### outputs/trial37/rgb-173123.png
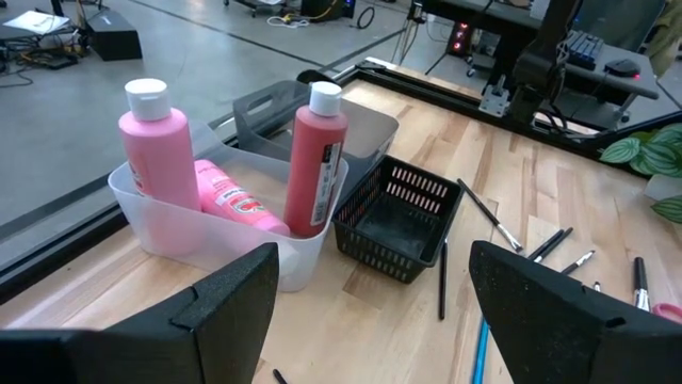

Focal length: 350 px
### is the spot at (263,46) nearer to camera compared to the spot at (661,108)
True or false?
False

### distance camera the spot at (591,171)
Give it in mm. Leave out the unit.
639

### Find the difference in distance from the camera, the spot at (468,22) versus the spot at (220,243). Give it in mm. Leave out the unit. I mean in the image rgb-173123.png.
800

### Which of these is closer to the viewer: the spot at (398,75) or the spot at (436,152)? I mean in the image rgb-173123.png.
spot at (436,152)

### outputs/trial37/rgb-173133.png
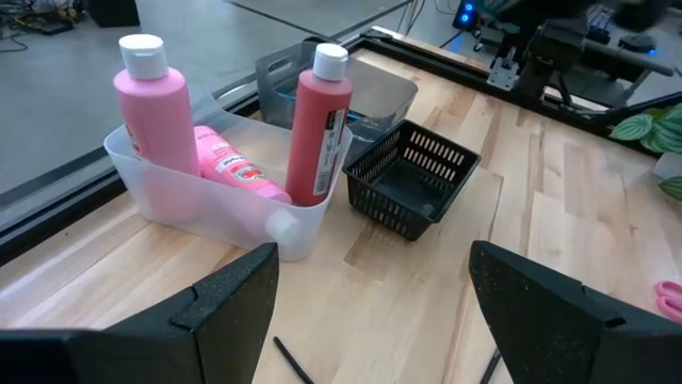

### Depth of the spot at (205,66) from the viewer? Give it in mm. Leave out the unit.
2325

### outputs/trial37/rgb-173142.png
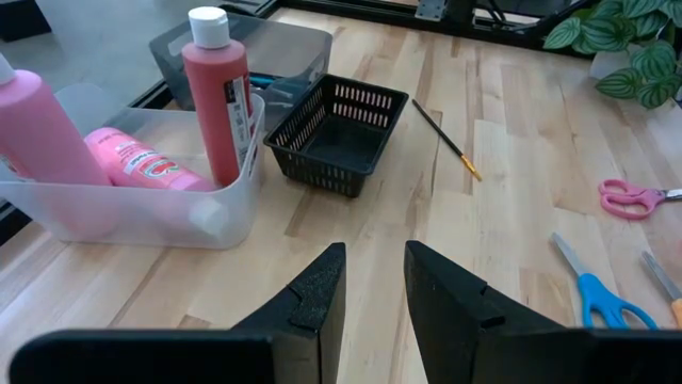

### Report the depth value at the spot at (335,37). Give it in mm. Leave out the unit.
621

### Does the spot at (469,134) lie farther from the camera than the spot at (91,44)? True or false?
False

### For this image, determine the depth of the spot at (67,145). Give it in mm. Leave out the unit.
249

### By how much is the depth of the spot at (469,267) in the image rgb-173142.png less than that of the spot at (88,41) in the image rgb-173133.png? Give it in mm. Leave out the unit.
1989

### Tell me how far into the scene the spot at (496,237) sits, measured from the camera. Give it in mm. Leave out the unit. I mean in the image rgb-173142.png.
332

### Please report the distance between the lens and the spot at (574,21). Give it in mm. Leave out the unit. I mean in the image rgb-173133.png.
580

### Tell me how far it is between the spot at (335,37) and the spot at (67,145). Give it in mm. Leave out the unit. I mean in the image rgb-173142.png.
484

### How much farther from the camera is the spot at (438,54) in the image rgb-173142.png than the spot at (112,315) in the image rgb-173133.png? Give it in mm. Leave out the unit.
341

